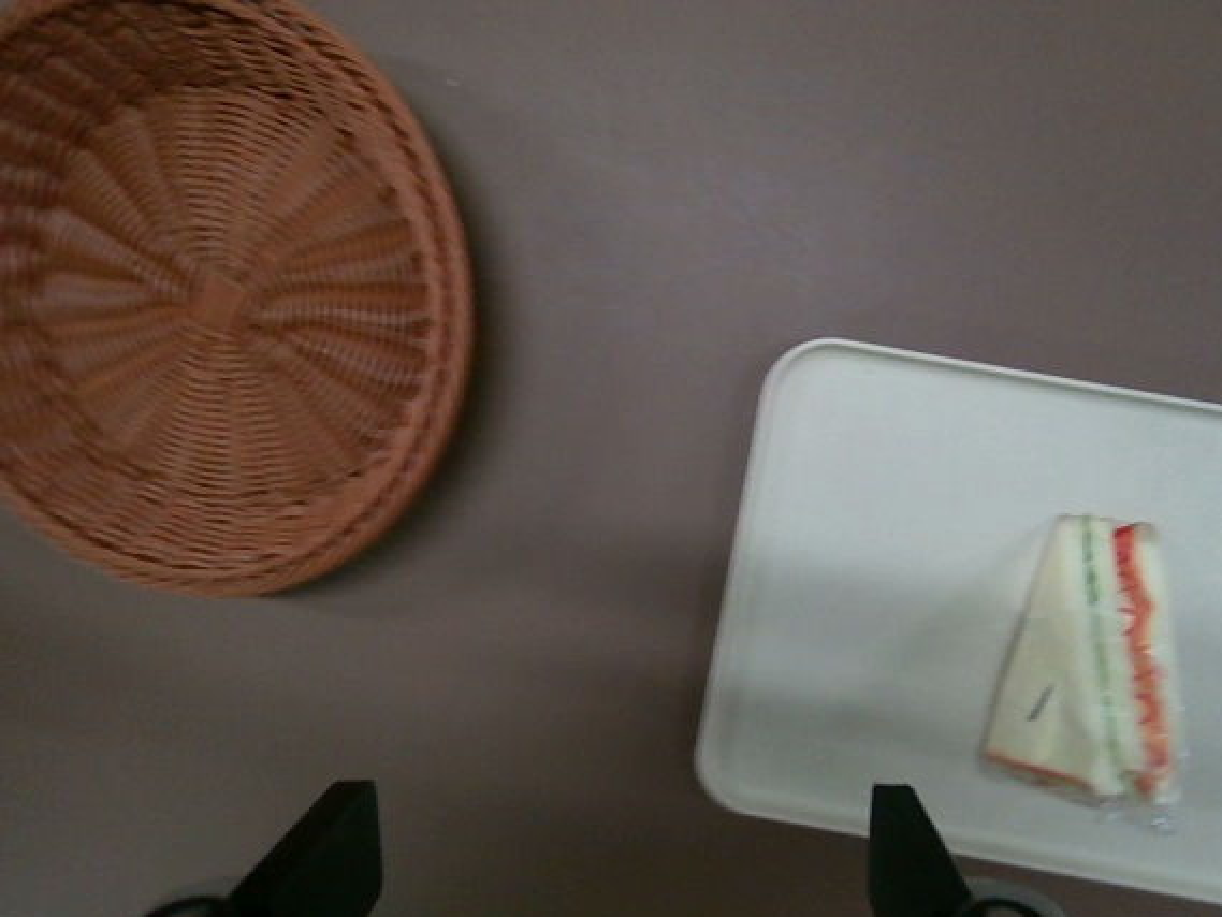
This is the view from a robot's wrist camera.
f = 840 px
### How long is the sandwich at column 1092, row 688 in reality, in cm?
About 13.7cm.

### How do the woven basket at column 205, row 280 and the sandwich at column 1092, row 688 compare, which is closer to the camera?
The sandwich is nearer.

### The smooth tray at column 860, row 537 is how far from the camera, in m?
Roughly 0.442m.

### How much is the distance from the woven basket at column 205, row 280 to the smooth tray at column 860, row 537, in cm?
Approximately 37.1cm.

